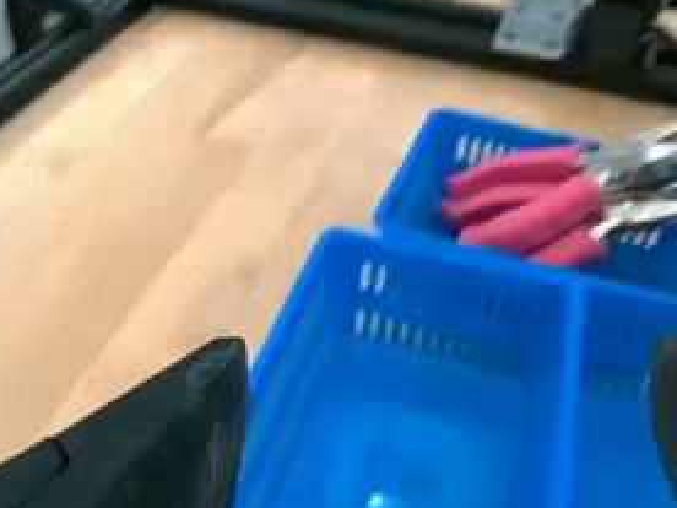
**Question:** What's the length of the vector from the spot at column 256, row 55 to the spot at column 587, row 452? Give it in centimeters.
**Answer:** 38.2 cm

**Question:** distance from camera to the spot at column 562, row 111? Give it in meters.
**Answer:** 0.545 m

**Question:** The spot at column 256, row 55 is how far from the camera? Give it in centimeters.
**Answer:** 58.7 cm

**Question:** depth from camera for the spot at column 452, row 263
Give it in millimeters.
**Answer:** 339 mm

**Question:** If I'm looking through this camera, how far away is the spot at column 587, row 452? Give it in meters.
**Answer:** 0.330 m

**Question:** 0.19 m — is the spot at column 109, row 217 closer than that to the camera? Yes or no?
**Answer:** No

